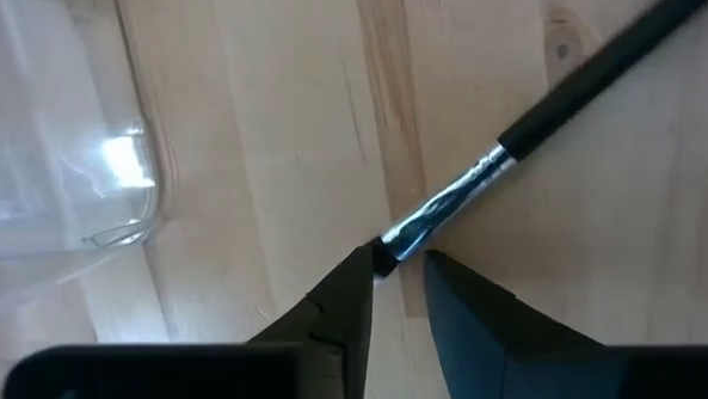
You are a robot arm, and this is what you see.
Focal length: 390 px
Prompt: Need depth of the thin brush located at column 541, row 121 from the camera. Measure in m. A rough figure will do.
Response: Approximately 0.09 metres.

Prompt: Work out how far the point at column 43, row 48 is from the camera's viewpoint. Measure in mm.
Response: Roughly 135 millimetres from the viewpoint.

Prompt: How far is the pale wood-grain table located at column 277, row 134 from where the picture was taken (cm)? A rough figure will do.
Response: It's roughly 11 centimetres from the lens.

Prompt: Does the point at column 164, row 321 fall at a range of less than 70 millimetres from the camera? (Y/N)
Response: N.

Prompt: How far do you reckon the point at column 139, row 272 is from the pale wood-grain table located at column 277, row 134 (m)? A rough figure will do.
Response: The distance is about 0.08 metres.

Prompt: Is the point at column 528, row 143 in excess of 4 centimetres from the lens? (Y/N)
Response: Y.

